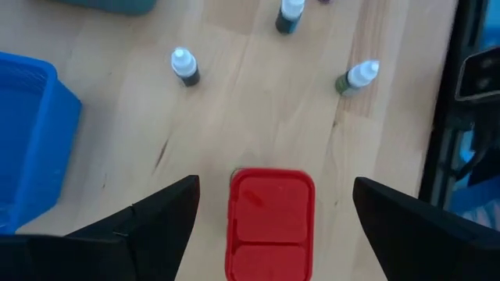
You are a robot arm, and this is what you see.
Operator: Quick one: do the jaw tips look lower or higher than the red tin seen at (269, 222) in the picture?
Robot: higher
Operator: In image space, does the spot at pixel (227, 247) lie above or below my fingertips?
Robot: below
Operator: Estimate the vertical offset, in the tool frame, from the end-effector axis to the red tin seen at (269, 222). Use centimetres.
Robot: down: 3.1
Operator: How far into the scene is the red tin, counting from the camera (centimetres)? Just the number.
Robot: 13.5
